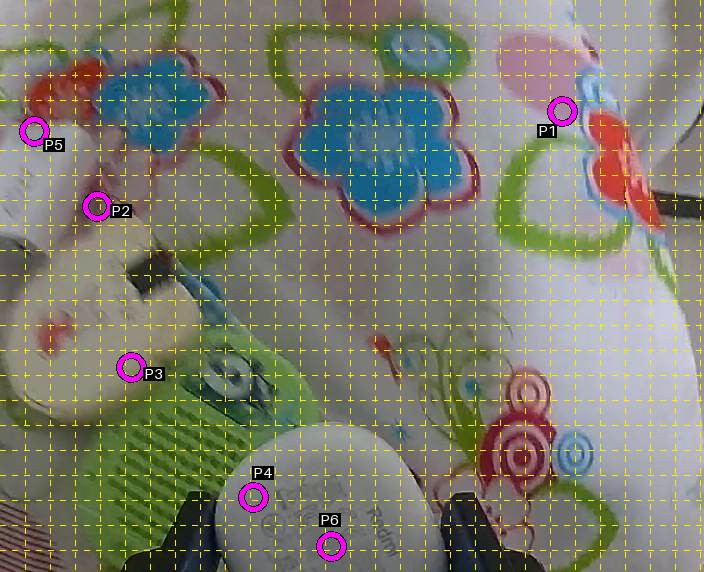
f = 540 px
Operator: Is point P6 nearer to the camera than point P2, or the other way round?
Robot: point P6
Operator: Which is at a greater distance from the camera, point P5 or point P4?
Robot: point P5
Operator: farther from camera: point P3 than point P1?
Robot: no
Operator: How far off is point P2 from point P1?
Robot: 217 millimeters
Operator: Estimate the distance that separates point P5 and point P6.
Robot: 209 millimeters
